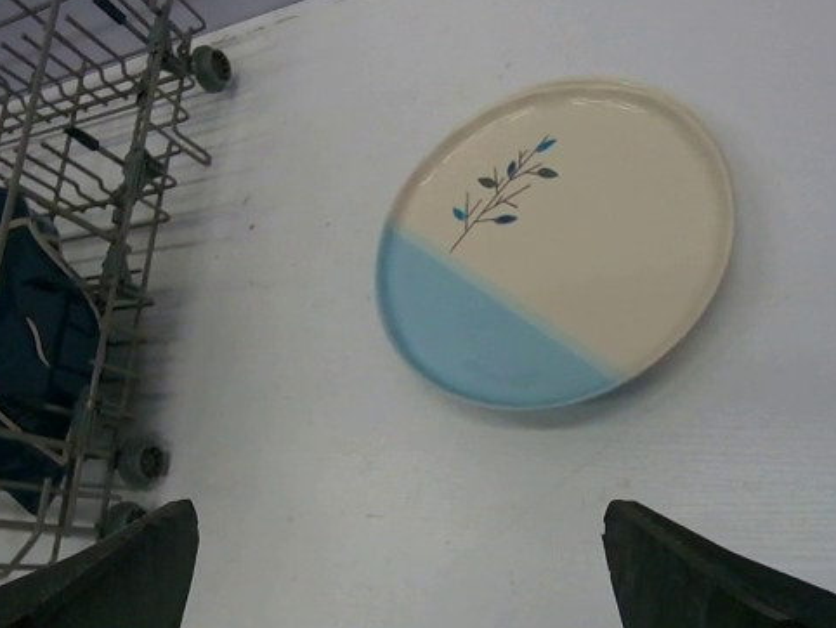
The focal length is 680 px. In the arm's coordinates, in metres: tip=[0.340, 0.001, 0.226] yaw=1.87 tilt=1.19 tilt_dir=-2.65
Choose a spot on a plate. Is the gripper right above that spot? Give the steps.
Plate: pixel (557, 243)
Where the gripper would land: (601, 580)
Gap right in the picture ≈ -0.004 m
Gap up in the picture ≈ 0.194 m
Picture right, in the arm's axes = (cos(yaw), sin(yaw)) = (cos(1.87), sin(1.87)) = (-0.295, 0.956)
Picture up, in the arm's axes = (-sin(yaw), cos(yaw)) = (-0.956, -0.295)
Move = gap right × picture right + gap up × picture up = -0.004 × (-0.295, 0.956) + 0.194 × (-0.956, -0.295) = (-0.184, -0.061) m
Target = tip + move = (0.340, 0.001) + (-0.184, -0.061) = (0.156, -0.060) m
Distance to move = √((-0.184)² + (-0.061)²) = 0.194 m
Lined up (within 0.02 m)? 0.194 ≥ 0.02, so no
